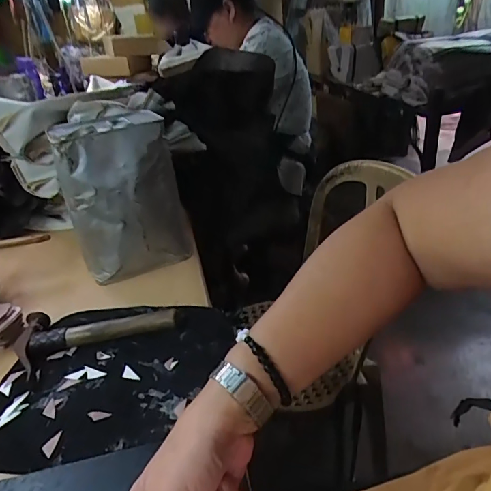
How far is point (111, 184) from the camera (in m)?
0.595
